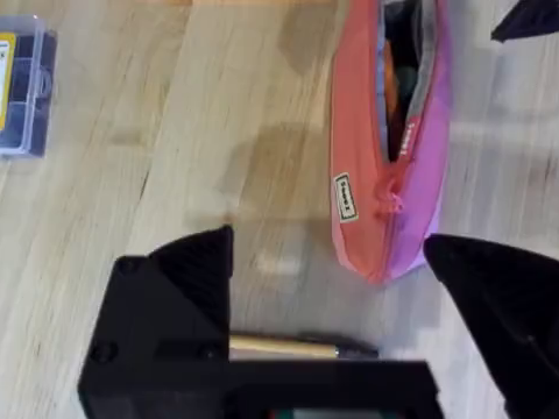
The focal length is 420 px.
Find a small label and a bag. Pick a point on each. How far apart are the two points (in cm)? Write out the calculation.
Small label: pixel (345, 199), depth ≈ 31.2 cm
Bag: pixel (389, 144), depth ≈ 28.2 cm
Gap in the image plane ≈ 4.1 cm
Depth gap = 31.2 - 28.2 = 3.0 cm
Straight-line distance = √(gap in the image plane² + depth gap²) = √(4.1² + 3.0²) = 5.1 cm
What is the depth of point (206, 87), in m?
0.400
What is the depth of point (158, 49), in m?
0.412
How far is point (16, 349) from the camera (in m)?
0.384
